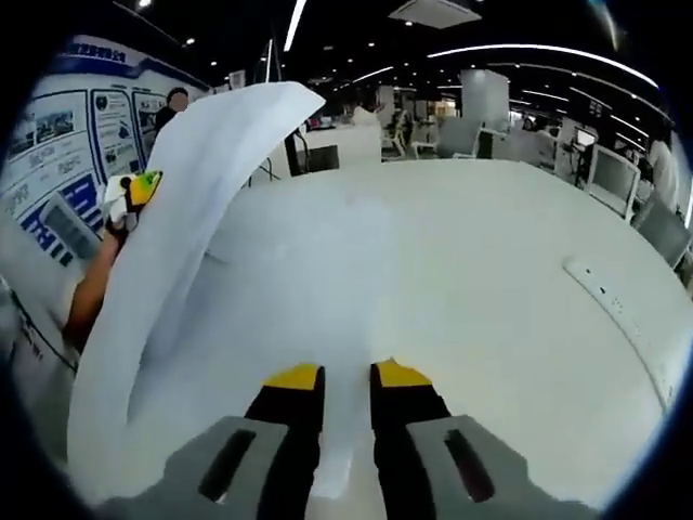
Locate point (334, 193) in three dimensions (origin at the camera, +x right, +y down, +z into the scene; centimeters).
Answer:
(-2.1, -11.5, 36.4)

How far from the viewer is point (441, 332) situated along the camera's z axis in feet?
0.456

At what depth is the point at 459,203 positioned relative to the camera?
304 mm

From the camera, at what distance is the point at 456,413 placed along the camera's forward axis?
93 millimetres

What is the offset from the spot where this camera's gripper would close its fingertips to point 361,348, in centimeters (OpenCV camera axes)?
(-0.2, -0.2, 0.9)

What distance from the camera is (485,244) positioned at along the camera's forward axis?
21.5 centimetres

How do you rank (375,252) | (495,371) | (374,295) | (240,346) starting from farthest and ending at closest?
1. (375,252)
2. (374,295)
3. (240,346)
4. (495,371)

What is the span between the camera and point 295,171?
74.8 cm

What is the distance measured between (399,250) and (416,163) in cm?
40.2

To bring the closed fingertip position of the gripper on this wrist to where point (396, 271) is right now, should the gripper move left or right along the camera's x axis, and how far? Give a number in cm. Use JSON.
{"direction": "right", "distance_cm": 3.2}

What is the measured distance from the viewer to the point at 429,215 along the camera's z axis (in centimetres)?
27.6

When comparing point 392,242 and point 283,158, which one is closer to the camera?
point 392,242

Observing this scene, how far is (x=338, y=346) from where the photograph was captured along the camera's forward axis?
14.0 cm

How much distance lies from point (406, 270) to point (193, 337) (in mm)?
190

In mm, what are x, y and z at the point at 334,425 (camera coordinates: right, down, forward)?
(-7, 85, 98)

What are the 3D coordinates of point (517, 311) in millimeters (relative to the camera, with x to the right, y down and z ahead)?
(134, 38, 140)

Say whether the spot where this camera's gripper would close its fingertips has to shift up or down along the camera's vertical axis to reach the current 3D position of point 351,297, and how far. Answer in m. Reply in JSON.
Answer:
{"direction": "up", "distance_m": 0.029}

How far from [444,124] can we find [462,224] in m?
2.260

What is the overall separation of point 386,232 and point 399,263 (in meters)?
0.058

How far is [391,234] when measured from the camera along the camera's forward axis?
9.56 inches

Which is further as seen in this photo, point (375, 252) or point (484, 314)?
point (375, 252)

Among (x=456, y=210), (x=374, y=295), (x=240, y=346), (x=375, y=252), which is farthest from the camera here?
(x=456, y=210)

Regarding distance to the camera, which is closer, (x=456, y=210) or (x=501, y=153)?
(x=456, y=210)

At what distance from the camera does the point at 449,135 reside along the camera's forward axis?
1793 mm

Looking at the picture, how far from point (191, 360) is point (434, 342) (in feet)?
0.570

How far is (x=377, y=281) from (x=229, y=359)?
13.0 cm

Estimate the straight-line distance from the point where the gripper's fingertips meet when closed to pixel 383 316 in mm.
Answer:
36
